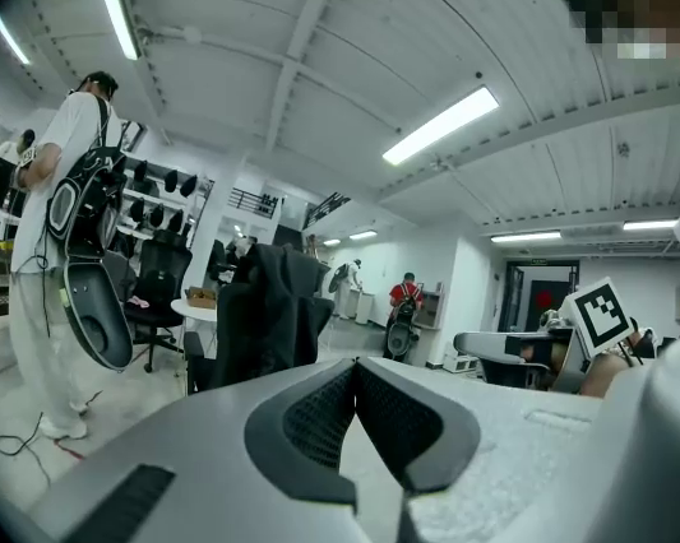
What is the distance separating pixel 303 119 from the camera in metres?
2.014

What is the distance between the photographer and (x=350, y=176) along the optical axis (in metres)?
3.144

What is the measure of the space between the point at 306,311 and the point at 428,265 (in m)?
3.503

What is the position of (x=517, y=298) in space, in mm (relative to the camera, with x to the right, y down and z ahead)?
(4741, 813, 3999)

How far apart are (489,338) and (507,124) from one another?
2.293 meters

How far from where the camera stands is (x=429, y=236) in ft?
12.073

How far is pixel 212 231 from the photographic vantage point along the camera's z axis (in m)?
2.420

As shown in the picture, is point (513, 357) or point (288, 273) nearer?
point (513, 357)

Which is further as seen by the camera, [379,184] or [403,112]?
[379,184]

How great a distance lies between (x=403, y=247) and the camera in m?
4.247

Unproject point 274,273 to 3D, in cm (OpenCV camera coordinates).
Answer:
(-20.8, 0.7, 60.7)

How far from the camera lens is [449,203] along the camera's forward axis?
9.860ft

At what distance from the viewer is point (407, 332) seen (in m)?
2.899

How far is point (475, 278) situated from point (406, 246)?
164.6 centimetres

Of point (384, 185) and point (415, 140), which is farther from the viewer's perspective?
point (384, 185)

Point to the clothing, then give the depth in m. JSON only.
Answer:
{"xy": [268, 315], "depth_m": 0.609}

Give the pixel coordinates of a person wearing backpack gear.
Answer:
[64,251]

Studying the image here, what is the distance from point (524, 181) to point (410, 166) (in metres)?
1.627

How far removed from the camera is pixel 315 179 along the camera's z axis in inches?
117.19
